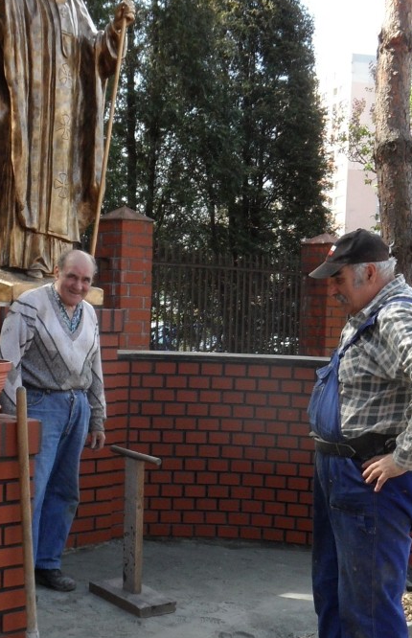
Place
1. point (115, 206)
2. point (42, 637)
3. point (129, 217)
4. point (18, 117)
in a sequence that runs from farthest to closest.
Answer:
point (115, 206) > point (129, 217) > point (18, 117) > point (42, 637)

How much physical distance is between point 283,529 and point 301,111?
60.0ft

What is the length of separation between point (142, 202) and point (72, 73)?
51.2 ft

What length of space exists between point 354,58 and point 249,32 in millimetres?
31539

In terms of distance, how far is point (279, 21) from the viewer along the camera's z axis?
2299 cm

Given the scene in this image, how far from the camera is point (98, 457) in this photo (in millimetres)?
5264

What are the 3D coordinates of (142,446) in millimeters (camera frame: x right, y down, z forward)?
(-415, 831, 5593)

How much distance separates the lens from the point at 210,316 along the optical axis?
10.3 metres

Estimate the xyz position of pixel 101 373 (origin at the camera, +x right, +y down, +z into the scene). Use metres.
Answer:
(-0.54, 0.28, 4.43)

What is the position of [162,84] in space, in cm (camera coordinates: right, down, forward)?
(-105, -564, 2065)

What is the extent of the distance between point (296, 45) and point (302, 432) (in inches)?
755

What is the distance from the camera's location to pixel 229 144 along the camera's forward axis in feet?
69.3

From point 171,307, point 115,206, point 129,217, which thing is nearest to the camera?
point 129,217

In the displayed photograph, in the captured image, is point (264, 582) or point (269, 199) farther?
point (269, 199)

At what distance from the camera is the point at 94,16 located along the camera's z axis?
1859cm

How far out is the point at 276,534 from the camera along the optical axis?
5.65 meters

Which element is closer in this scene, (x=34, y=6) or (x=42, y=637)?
(x=42, y=637)

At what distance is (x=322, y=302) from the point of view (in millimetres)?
10664

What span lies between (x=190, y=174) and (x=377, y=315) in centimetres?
1856

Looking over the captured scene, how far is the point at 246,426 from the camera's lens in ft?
18.4

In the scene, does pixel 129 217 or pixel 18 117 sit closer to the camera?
pixel 18 117

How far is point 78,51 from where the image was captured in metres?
4.95

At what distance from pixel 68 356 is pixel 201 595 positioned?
150cm
